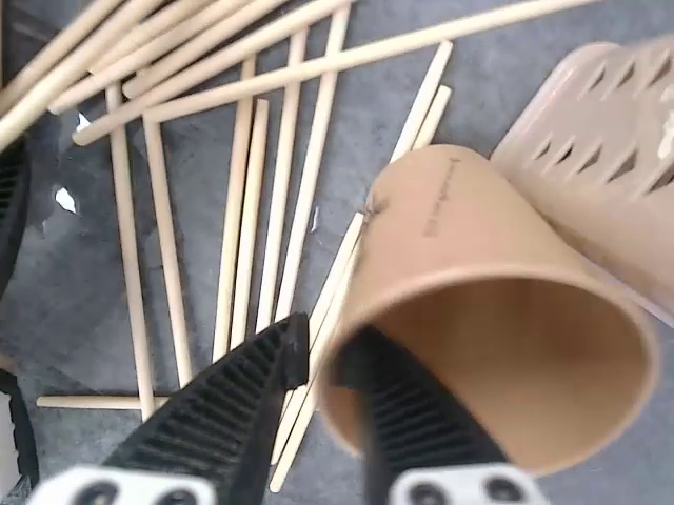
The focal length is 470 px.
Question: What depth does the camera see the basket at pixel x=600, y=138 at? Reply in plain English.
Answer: From the viewpoint of this photo, the basket at pixel x=600, y=138 is 13.1 centimeters away.

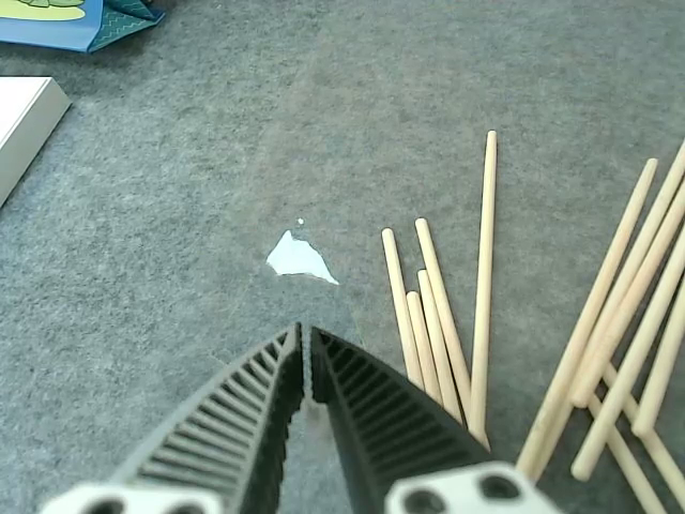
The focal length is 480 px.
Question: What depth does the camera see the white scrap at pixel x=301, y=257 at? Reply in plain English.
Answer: From the viewpoint of this photo, the white scrap at pixel x=301, y=257 is 24.1 centimeters away.

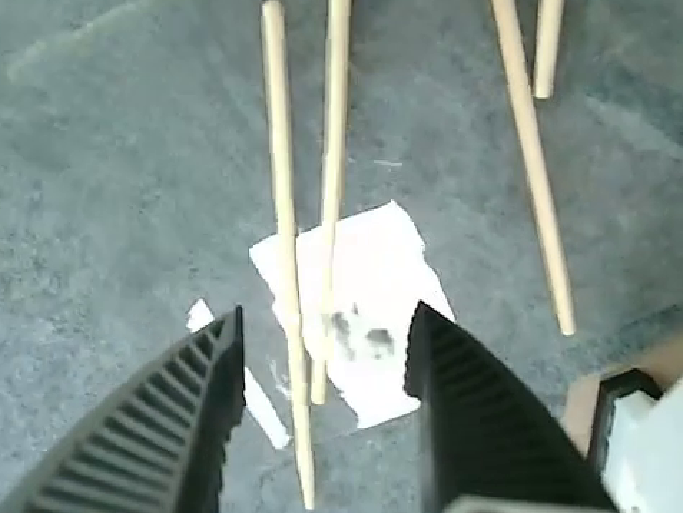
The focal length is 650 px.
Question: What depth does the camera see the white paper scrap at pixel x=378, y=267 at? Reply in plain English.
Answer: From the viewpoint of this photo, the white paper scrap at pixel x=378, y=267 is 22.5 centimeters away.

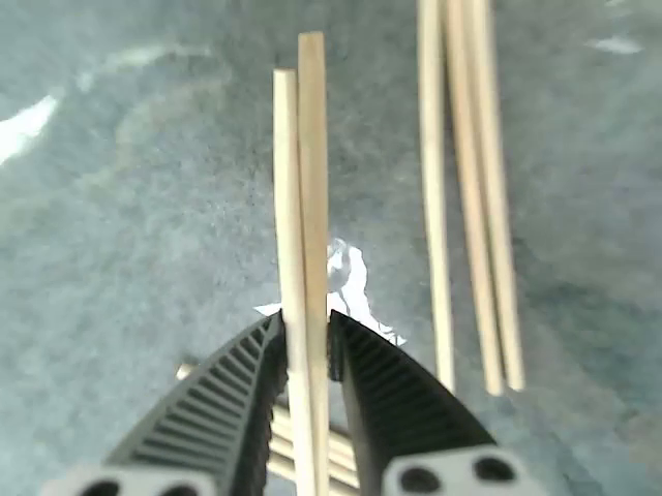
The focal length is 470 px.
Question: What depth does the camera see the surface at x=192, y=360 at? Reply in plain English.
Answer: From the viewpoint of this photo, the surface at x=192, y=360 is 18.9 centimeters away.

